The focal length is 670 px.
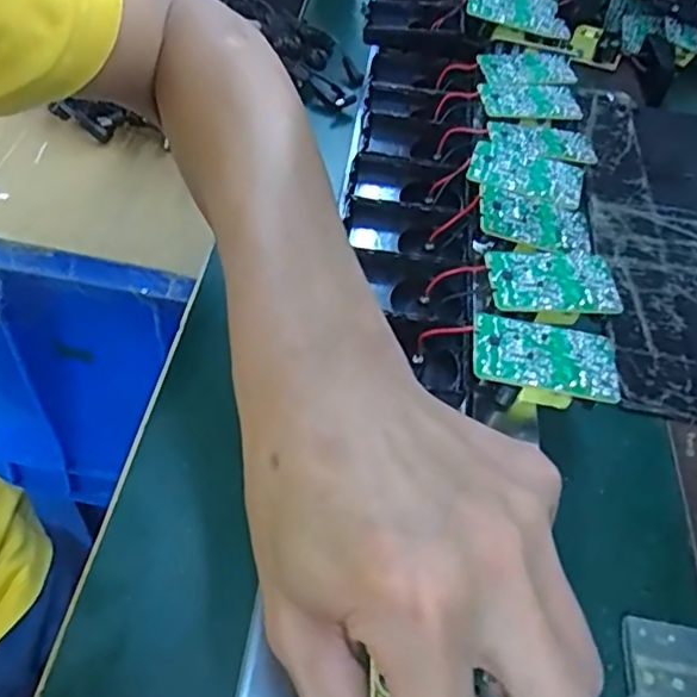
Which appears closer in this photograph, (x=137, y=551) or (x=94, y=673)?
(x=94, y=673)

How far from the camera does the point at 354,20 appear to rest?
2.354ft

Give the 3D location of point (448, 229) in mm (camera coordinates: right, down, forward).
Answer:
(57, -68, 382)

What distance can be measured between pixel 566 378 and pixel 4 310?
40.8 cm

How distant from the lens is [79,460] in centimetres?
68.5

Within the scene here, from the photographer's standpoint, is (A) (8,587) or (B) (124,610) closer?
(B) (124,610)

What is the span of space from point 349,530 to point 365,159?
29.2 centimetres

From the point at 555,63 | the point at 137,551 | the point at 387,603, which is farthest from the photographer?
the point at 555,63

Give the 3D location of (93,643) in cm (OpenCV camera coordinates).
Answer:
(-11.2, 13.0, 29.5)

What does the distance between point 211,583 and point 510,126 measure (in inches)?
12.47

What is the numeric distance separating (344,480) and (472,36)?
1.365 ft

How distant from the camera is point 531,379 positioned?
0.949ft

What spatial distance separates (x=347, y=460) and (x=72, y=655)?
0.187 m

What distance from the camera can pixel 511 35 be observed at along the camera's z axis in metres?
0.479

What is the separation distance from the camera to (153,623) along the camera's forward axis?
0.303 m

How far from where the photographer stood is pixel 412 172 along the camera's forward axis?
414 mm

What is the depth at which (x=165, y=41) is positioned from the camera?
30.9cm

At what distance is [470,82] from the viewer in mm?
462

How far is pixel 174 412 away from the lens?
377 mm

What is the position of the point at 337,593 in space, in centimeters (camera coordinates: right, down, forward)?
(-0.3, 6.1, 16.8)

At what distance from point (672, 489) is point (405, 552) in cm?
26.4

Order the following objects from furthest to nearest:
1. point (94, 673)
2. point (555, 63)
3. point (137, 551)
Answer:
point (555, 63) → point (137, 551) → point (94, 673)
